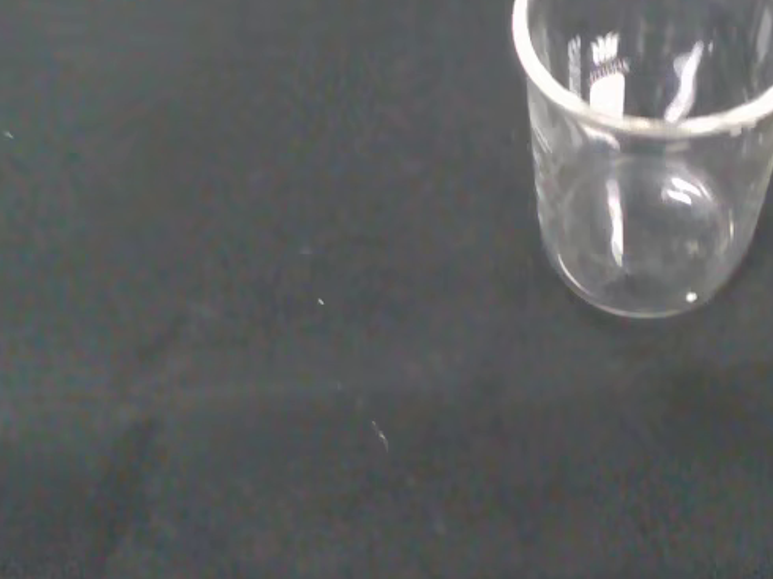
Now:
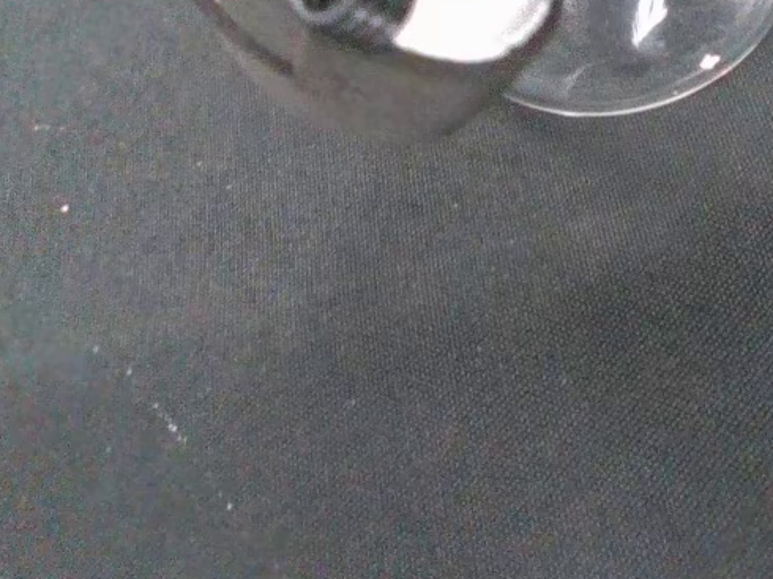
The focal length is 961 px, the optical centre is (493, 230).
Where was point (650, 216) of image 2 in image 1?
[655, 369]
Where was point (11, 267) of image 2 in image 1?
[294, 335]
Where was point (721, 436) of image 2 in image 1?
[677, 490]
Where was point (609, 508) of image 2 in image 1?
[616, 517]
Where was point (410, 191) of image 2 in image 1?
[526, 331]
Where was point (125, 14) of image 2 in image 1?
[366, 194]
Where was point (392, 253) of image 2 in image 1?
[513, 364]
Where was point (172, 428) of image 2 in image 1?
[385, 440]
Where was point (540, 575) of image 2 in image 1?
[577, 545]
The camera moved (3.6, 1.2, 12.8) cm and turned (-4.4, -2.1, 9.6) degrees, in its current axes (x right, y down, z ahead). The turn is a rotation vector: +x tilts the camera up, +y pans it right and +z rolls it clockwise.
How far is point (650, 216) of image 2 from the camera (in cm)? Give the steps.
Match in image 1: (655, 369)
Lens distortion: small
Corrected for the turn = (655, 369) rotated by (4.4, 2.1, -9.6) degrees = (705, 264)
Shift in x = 705 − 650 = 55 px
Pixels from centre = 705 − 493 = 212 px
Depth = (focal length × move right − pixels from centre × move ahead) / shift = (961 × 3.6 − 212 × 12.8) / 55 = (3459.6 − 2713.6) / 55 = 746 / 55 = 13.6 cm
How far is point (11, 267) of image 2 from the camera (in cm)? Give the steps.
Match in image 1: (294, 335)
Lens distortion: small
Corrected for the turn = (294, 335) rotated by (4.4, 2.1, -9.6) degrees = (345, 289)
Shift in x = 345 − 11 = 334 px
Pixels from centre = 345 − 493 = -148 px
Depth = (focal length × move right − pixels from centre × move ahead) / shift = (961 × 3.6 − (-148) × 12.8) / 334 = (3459.6 − (-1894.4)) / 334 = 5354 / 334 = 16.0 cm
